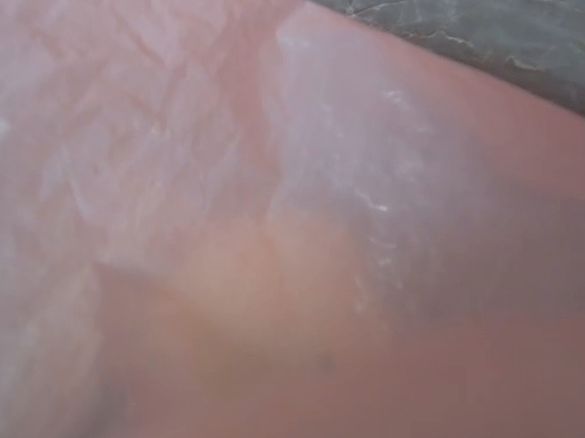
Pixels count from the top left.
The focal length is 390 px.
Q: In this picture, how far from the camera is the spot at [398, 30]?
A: It's 21.8cm away.
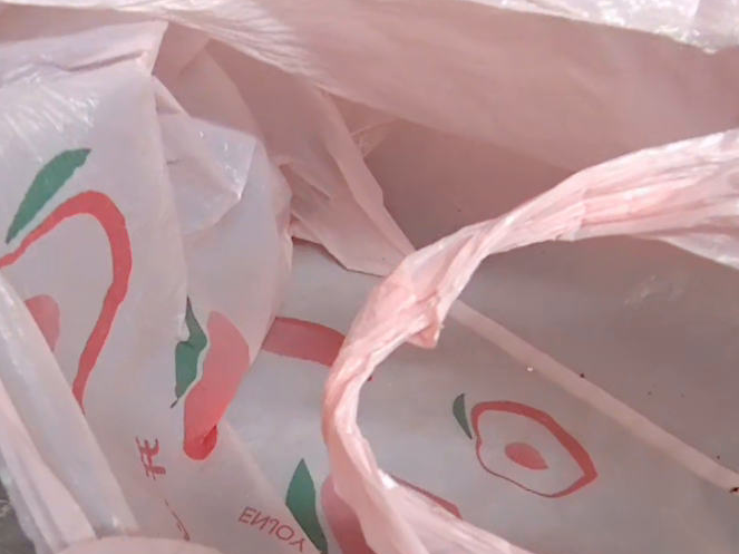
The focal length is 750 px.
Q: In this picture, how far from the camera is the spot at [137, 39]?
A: It's 18.4cm away.
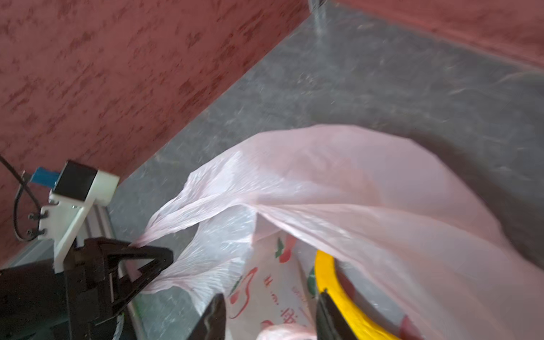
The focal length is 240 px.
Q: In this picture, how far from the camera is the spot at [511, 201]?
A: It's 31.4cm away.
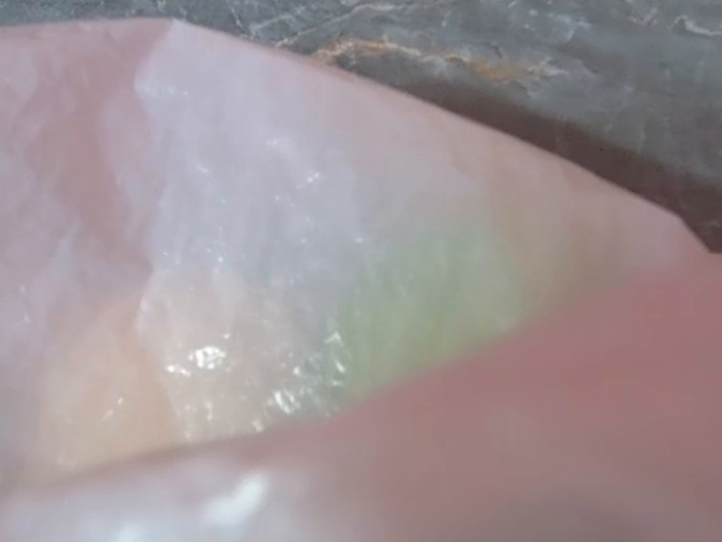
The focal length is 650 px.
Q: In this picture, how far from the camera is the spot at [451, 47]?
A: It's 23.3cm away.
